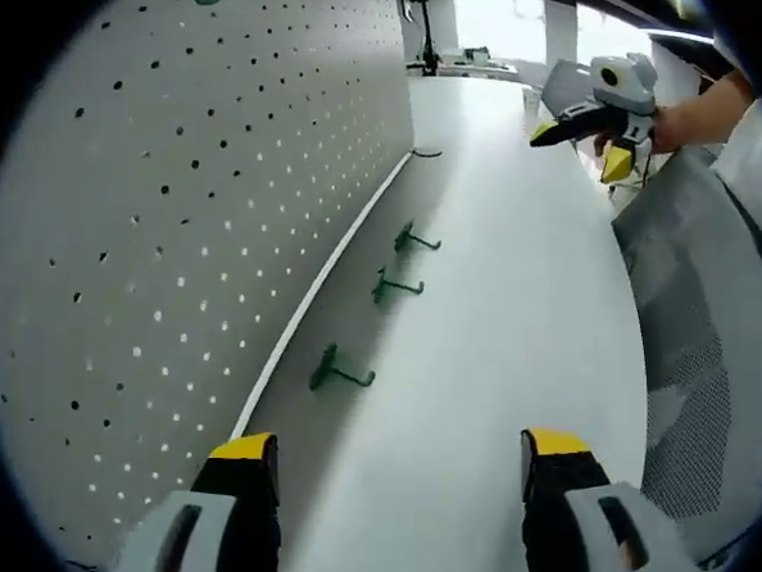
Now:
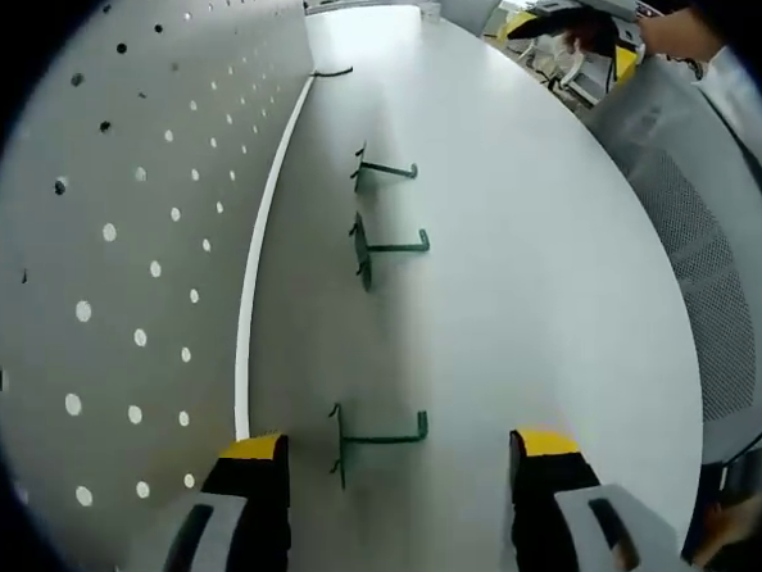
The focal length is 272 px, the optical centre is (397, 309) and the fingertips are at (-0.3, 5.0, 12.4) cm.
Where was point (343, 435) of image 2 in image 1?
[329, 365]
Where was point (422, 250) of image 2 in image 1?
[416, 293]
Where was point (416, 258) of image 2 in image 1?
[411, 296]
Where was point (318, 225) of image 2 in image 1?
[360, 267]
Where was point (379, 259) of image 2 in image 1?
[388, 289]
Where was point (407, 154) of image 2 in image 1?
[444, 232]
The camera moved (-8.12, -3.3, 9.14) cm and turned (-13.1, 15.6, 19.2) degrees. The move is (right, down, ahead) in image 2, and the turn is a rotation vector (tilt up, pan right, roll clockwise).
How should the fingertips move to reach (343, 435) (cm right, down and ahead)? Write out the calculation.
In image 1: (329, 365)
Lens distortion: small
With the camera's turn undone = (329, 365) rotated by (13.1, -15.6, -19.2) degrees = (262, 339)
Parallax in y = 339 − 435 = -96 px
Pixels from centre = 339 − 309 = 30 px
Depth = (focal length × move down − pixels from centre × move ahead) ÷ parallax = (272 × (-3.3) − 30 × 9.14) ÷ (-96) = (-897.6 − 274.2) ÷ (-96) = -1171.8 ÷ (-96) = 12.2 cm
Right of the camera ≈ -2.7 cm
Down from the camera ≈ 6.2 cm
Offset = (right, down, depth) − fingertips = (-2.7, 6.2, 12.2) − (-0.3, 5.0, 12.4) = (-2.4, 1.2, -0.2) cm
Between the fingers? maybe
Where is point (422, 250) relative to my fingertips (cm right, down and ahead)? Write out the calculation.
In image 1: (416, 293)
Lens distortion: small
With the camera's turn undone = (416, 293) rotated by (13.1, -15.6, -19.2) degrees = (324, 235)
Parallax in x = 324 − 422 = -98 px
Pixels from centre = 324 − 397 = -73 px
Depth = (focal length × move right − pixels from centre × move ahead) ÷ parallax = (272 × (-8.12) − (-73) × 9.14) ÷ (-98) = (-2208.64 − (-667.22)) ÷ (-98) = -1541.42 ÷ (-98) = 15.7 cm
Right of the camera = (x − centre x) × depth ÷ focal length = (422 − 397) × 15.7 ÷ 272 = 1.4 cm
Down from the camera = (y − centre y) × depth ÷ focal length = (250 − 309) × 15.7 ÷ 272 = -3.4 cm
Offset = (right, down, depth) − fingertips = (1.4, -3.4, 15.7) − (-0.3, 5.0, 12.4) = (1.7, -8.4, 3.3) cm
Between the fingers? no
